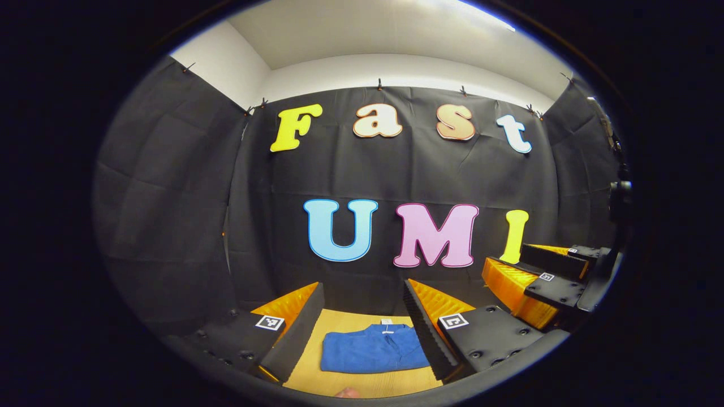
Looking through the camera, the black cloth wall at <396, 181> is about seventy-seven centimetres away.
Pixel <358, 219> lies at roughly seventy-nine centimetres from the camera.
The segment joining pixel <294, 262> and the black cloth wall at <396, 181> has a length of sixty-six centimetres.
Relative to the camera, pixel <258, 244> sits at a depth of eighty-six centimetres.
Between pixel <380, 165> and pixel <258, 244>, the distance is eighty centimetres.
The camera sees pixel <496, 194> at a depth of sixty-six centimetres.
In this image, the depth of pixel <380, 165> is roughly eighty centimetres.
The estimated depth of pixel <255, 170> from the camera is eighty-six centimetres.
